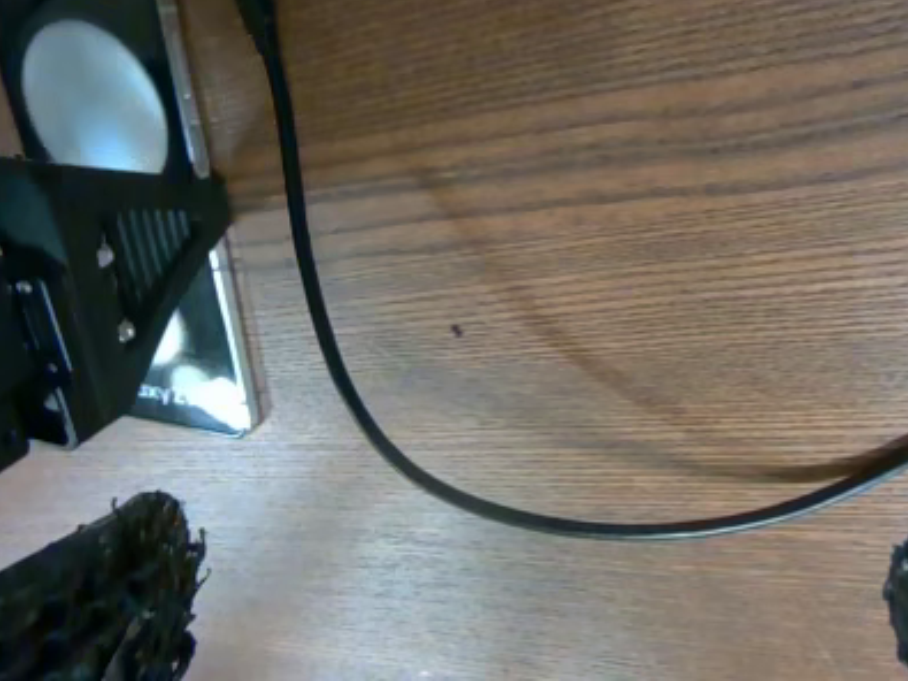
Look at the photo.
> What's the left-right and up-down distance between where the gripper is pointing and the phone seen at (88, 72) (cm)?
15.3 centimetres left, 2.8 centimetres up
